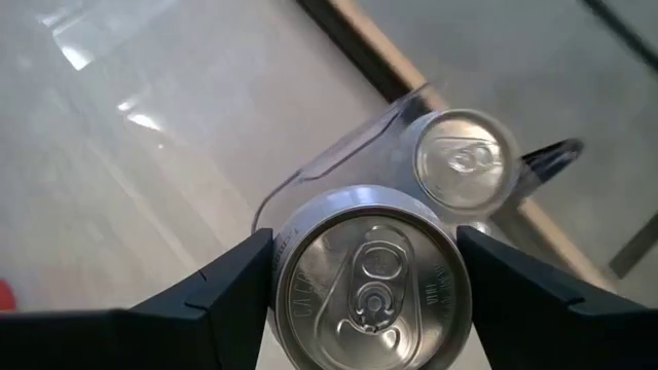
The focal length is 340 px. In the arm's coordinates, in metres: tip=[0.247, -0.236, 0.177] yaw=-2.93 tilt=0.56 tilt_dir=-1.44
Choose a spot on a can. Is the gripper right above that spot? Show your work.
Can: pixel (371, 311)
Going straight down, the gripper lands at: (367, 241)
Error right in the image ~ -0.001 m
Error up in the image ~ -0.019 m
Image right, in the arm's axes = (cos(yaw), sin(yaw)) = (cos(-2.93), sin(-2.93)) = (-0.978, -0.210)
Image up, in the arm's axes = (-sin(yaw), cos(yaw)) = (0.210, -0.978)
Move = error right * image right + error up * image up = -0.001 * (-0.978, -0.210) + (-0.019) * (0.210, -0.978) = (-0.003, 0.019) m
Goal = tip + move = (0.247, -0.236) + (-0.003, 0.019) = (0.244, -0.217) m
Length of the move = sqrt((-0.003)**2 + 0.019**2) = 0.019 m
Lined up (within 0.02 m)? 0.019 < 0.02, so yes
